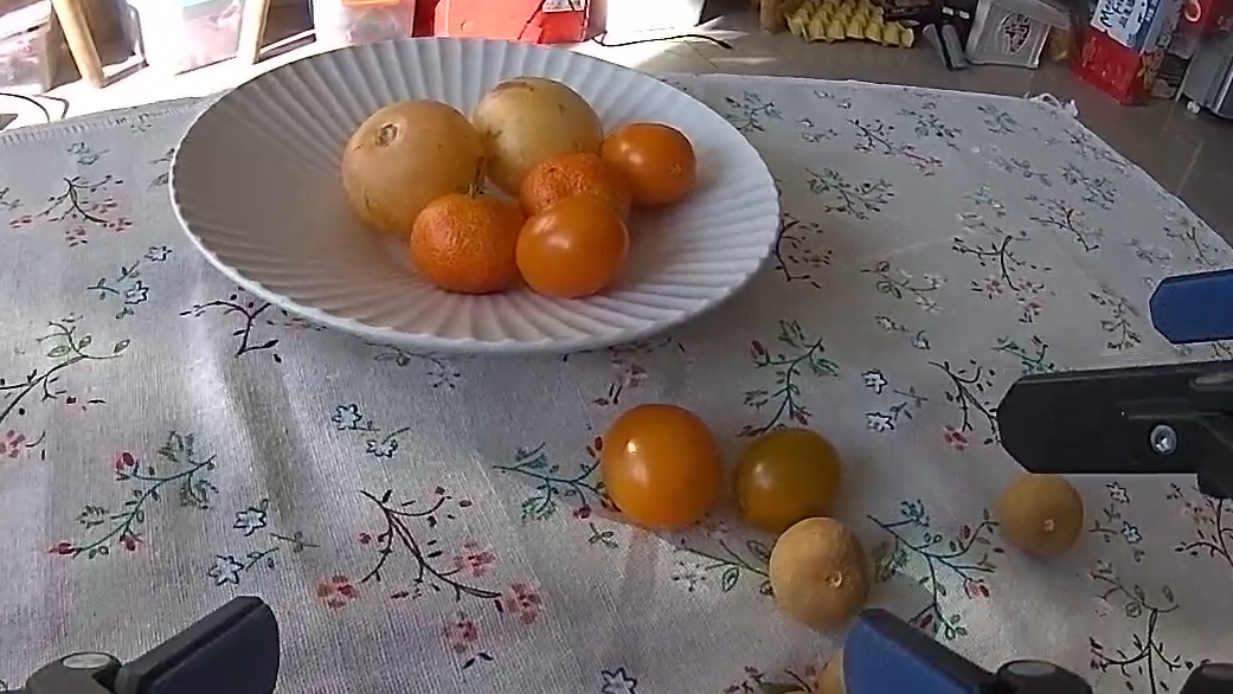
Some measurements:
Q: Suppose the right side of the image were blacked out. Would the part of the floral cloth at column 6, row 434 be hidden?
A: No
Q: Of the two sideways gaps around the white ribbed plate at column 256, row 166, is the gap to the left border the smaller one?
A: Yes
